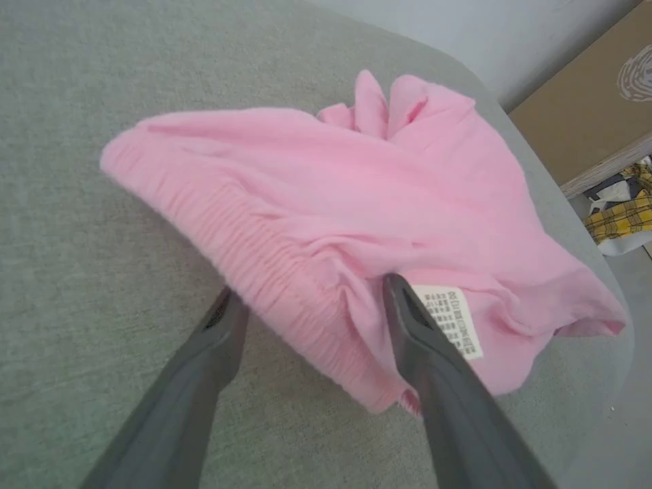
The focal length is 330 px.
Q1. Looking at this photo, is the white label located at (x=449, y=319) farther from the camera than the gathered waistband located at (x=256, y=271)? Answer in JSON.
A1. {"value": true}

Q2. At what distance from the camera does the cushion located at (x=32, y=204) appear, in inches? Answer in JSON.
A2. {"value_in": 4.6}

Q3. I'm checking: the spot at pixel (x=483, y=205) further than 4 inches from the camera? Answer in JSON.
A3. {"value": true}

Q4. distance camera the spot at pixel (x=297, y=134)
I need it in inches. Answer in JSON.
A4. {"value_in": 5.0}

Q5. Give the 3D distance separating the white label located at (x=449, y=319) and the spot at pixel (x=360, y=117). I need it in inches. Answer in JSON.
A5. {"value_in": 4.8}

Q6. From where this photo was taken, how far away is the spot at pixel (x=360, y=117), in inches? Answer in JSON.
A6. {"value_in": 7.3}

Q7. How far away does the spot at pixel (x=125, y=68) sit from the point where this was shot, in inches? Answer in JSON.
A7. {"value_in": 6.5}

